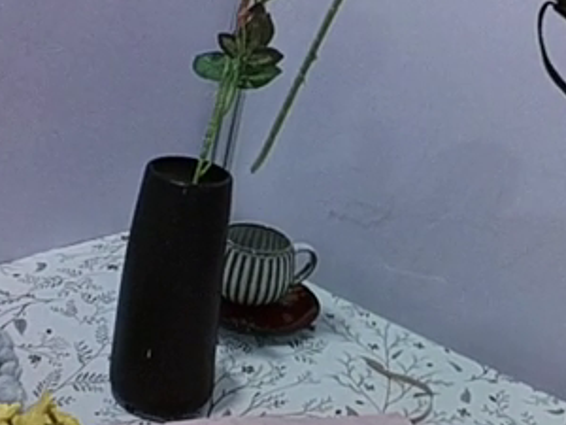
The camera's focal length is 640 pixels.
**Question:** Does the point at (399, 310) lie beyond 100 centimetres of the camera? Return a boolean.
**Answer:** False

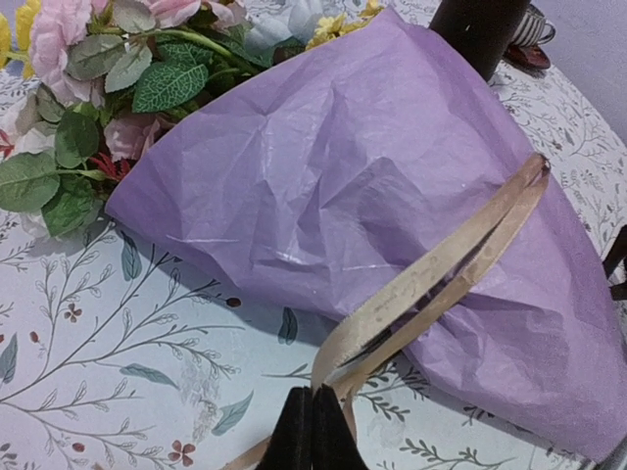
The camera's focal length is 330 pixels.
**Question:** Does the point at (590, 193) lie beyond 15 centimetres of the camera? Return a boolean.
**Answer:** True

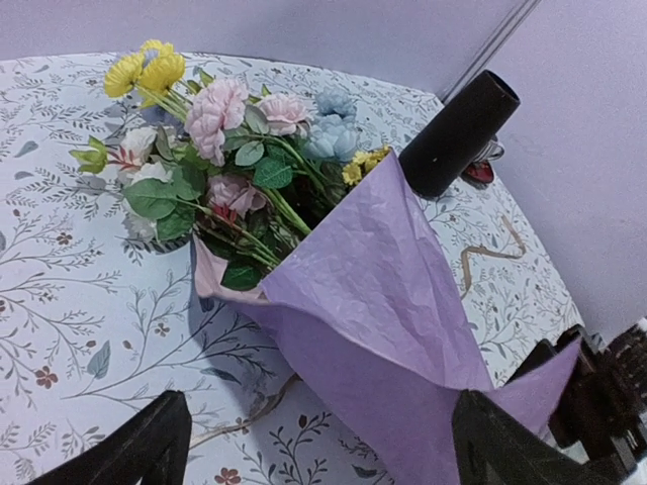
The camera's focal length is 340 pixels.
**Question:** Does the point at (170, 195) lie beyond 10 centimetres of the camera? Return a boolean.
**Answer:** True

